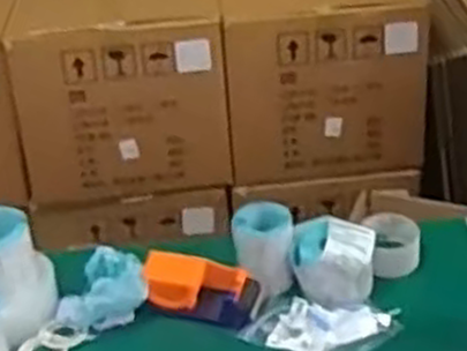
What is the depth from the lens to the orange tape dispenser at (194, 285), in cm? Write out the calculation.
Edges: (142, 273), (260, 304)
Physical span across the line of sight ≈ 15.6 cm
Apparent span = √((260 - 142)² + (304 - 273)²) = 122 px
Focal length ≈ 910 px
Depth = focal length · physical span / apparent span = 910 · 15.6 / 122 = 116.4 cm
